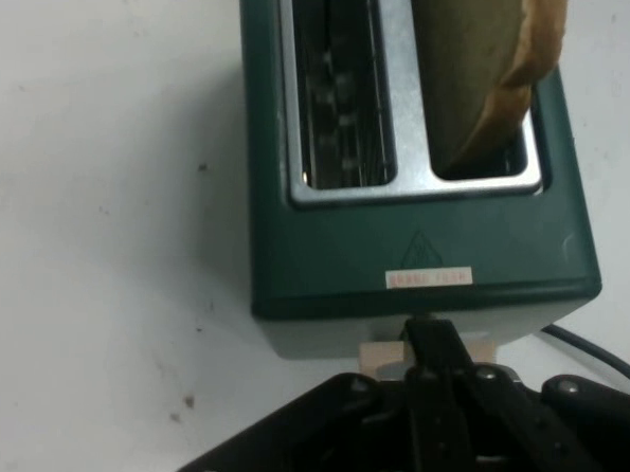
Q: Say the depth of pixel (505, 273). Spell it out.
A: Nine inches.
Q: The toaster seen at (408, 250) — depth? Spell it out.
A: Nine inches.
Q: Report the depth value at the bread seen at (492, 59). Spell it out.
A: Nine inches.
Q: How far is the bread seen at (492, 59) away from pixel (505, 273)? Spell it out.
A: Three inches.
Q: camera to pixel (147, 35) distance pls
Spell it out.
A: Eighteen inches.
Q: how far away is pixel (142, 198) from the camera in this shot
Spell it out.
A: Sixteen inches.
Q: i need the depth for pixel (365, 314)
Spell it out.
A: Nine inches.
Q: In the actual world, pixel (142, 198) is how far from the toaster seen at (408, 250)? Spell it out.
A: Nine inches.
